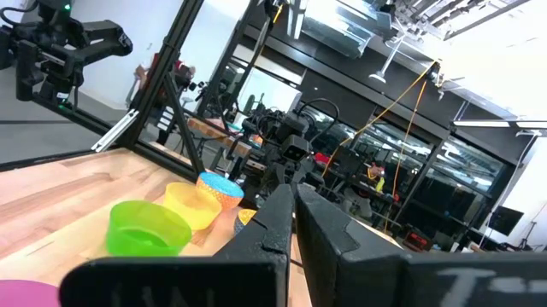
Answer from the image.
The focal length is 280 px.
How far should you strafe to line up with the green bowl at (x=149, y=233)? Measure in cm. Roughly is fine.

21 cm left

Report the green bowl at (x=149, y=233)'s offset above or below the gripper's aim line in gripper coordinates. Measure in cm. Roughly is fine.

22 cm down

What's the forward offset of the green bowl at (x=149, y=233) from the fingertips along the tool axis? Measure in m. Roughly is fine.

0.27 m

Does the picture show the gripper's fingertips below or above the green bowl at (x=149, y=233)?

above

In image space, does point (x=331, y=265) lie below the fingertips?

yes

